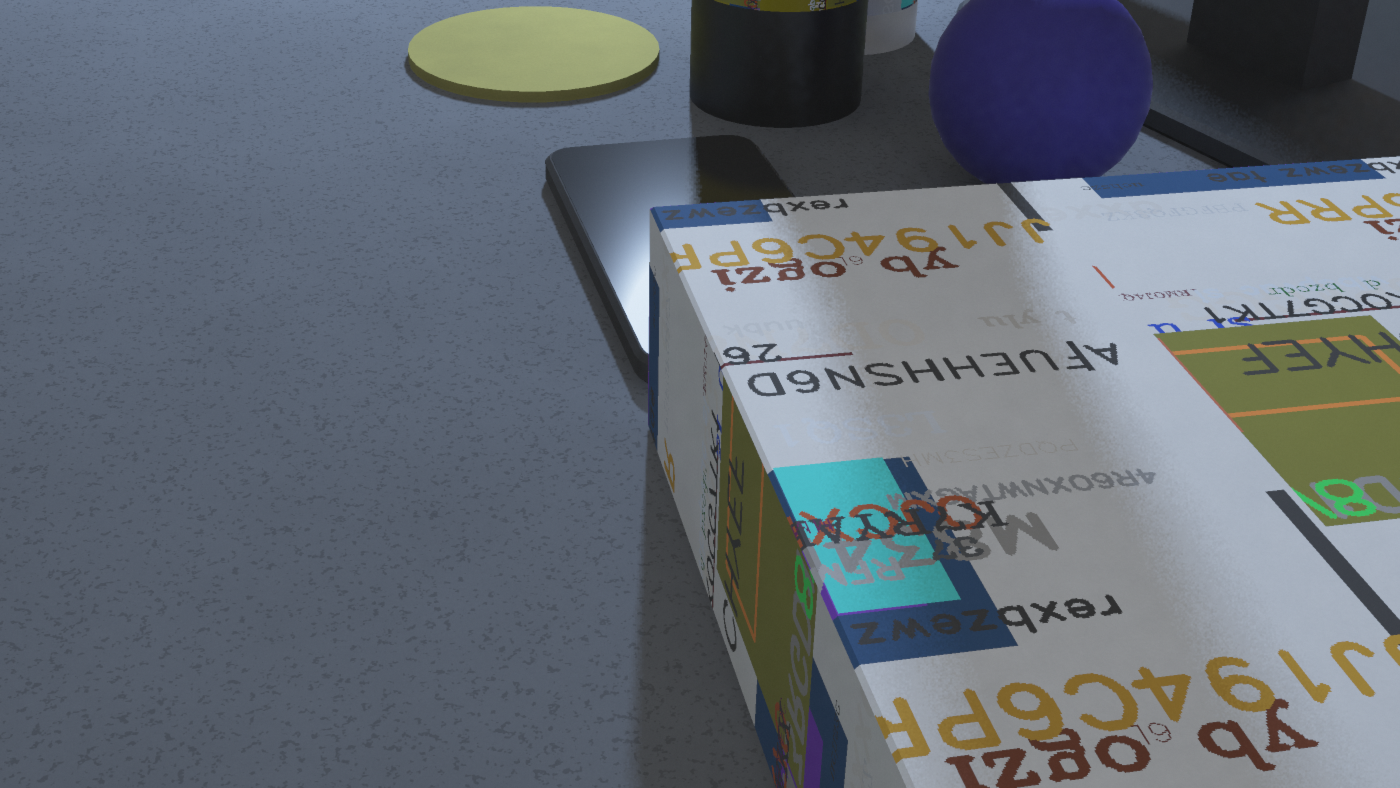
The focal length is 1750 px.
Query: please estimate depth for the point at (741, 302)
(in centimetres)
Result: 35 cm.
Query: depth of the ball @ (1040, 88)
(in centimetres)
Result: 50 cm.
Query: camera to the point at (1091, 780) distance pls
(in centimetres)
Result: 23 cm.
Query: Say which is more distant from the camera: the point at (1320, 574) or the coaster @ (533, 54).
Result: The coaster @ (533, 54).
